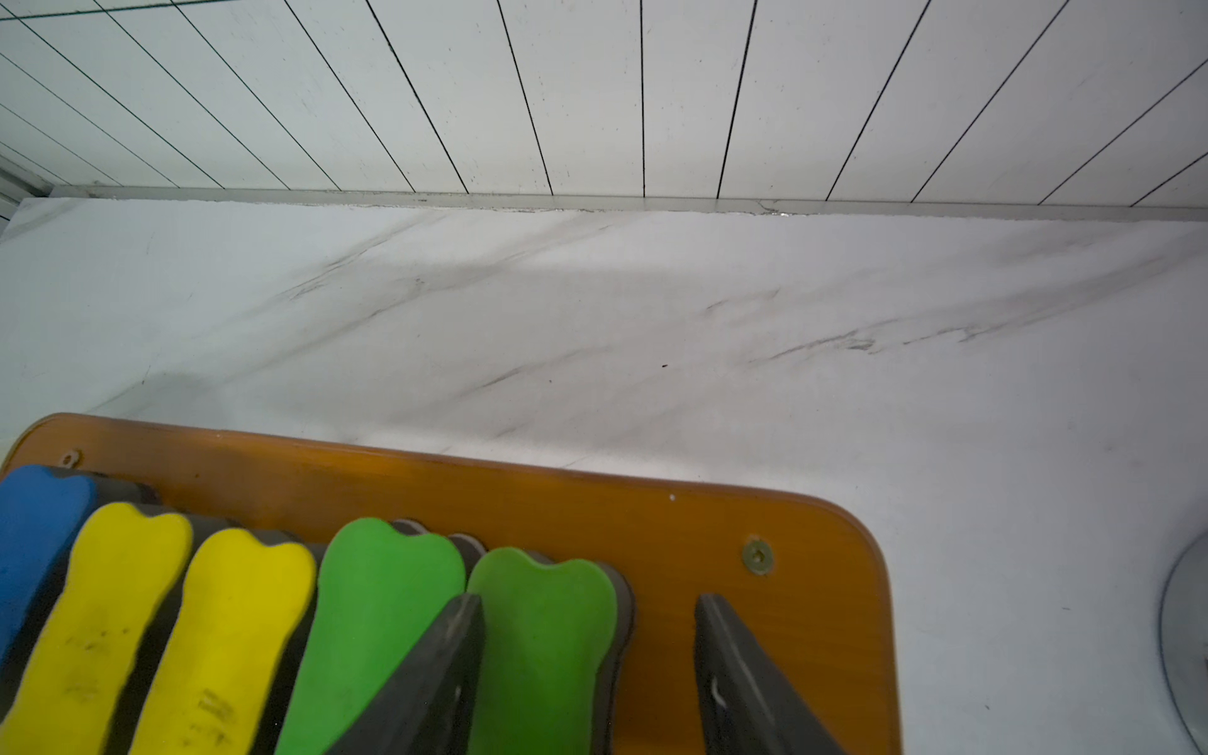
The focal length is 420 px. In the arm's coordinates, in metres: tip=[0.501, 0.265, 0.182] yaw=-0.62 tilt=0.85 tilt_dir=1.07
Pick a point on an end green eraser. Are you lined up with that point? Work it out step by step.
End green eraser: pixel (548, 627)
Where the gripper would land if lowered straight down: (590, 619)
Offset right in the picture ≈ -0.009 m
Offset up in the picture ≈ -0.001 m
Picture right, in the arm's axes = (cos(yaw), sin(yaw)) = (cos(-0.62), sin(-0.62)) = (0.814, -0.581)
Picture up, in the arm's axes = (-sin(yaw), cos(yaw)) = (0.581, 0.814)
Move = offset right · picture right + offset up · picture up = -0.009 · (0.814, -0.581) + (-0.001) · (0.581, 0.814) = (-0.008, 0.004) m
Target = tip + move = (0.501, 0.265) + (-0.008, 0.004) = (0.493, 0.269) m
Distance to move = √((-0.008)² + 0.004²) = 0.009 m
Lined up (within 0.02 m)? 0.009 < 0.02, so yes
